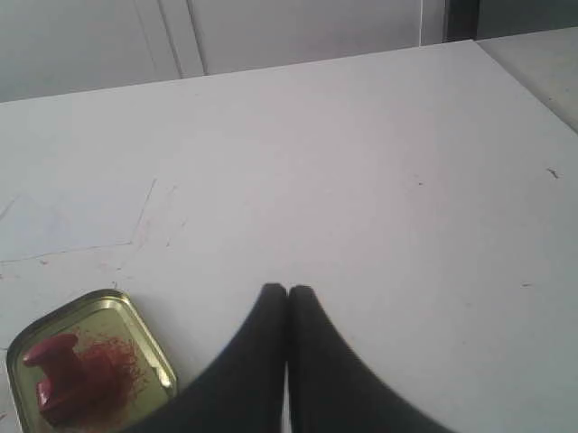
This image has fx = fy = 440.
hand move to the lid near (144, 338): 9.7 centimetres left, then 13.0 centimetres down, then 15.8 centimetres forward
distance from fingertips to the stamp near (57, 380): 21.1 centimetres
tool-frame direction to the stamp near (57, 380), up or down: down
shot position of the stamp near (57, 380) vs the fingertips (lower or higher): lower
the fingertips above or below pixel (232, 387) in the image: above
